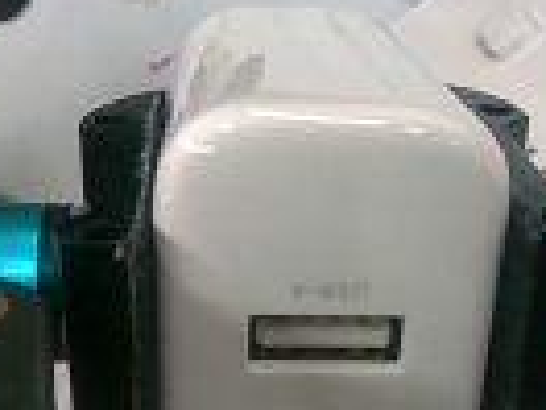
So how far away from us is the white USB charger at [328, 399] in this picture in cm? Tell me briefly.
Maybe 9.0 cm.
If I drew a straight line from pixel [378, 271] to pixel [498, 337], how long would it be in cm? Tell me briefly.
Roughly 1.5 cm.
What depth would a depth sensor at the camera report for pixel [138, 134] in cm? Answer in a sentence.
The depth is 9.8 cm.
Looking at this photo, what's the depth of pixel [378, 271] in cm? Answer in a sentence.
It's about 8.5 cm away.
